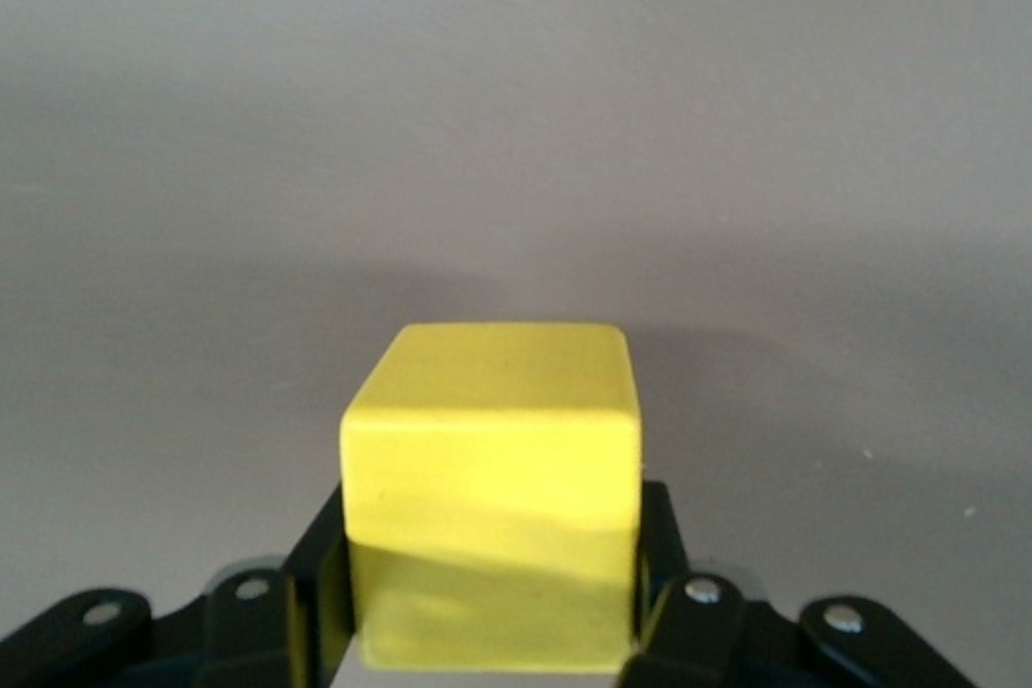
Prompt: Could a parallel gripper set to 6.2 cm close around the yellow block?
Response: yes

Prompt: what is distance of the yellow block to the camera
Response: 12.4 cm

